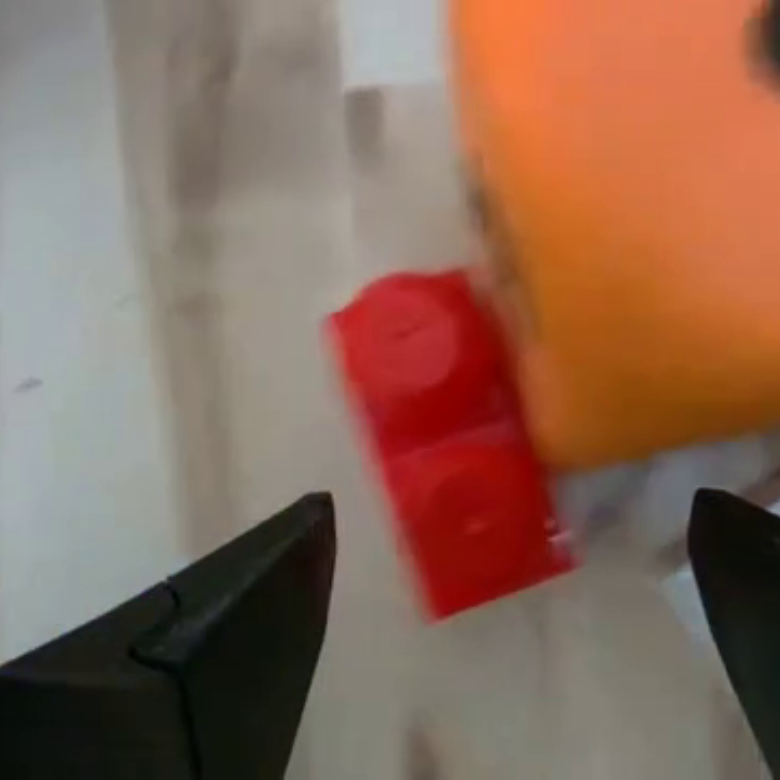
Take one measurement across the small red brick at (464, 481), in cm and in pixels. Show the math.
Actual size ≈ 6.0 cm
Endpoints: (395, 274), (502, 594)
Size in pixels = √((502 − 395)² + (594 − 274)²) = 337 px
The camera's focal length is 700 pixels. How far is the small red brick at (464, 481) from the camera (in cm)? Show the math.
Depth = focal length × actual size ÷ size in pixels = 700 × 6.0 ÷ 337 = 12.5 cm
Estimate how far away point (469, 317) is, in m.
0.120
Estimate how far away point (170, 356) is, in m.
0.159
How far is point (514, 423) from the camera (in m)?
0.120
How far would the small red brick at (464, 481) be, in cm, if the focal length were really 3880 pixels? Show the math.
Depth = focal length × actual size ÷ size in pixels = 3880 × 6.0 ÷ 337 = 69.1 cm
